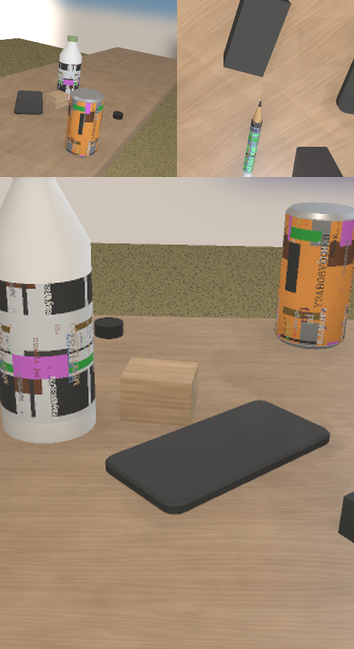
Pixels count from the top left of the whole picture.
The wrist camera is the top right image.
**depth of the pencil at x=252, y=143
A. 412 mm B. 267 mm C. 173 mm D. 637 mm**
B. 267 mm

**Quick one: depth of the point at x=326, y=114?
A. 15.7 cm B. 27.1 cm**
B. 27.1 cm

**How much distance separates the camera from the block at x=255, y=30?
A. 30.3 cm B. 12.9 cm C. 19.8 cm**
C. 19.8 cm

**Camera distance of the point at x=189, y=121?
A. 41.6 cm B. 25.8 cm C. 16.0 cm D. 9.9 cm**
B. 25.8 cm

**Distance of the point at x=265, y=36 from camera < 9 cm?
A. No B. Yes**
A. No

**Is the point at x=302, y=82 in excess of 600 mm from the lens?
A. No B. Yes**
A. No

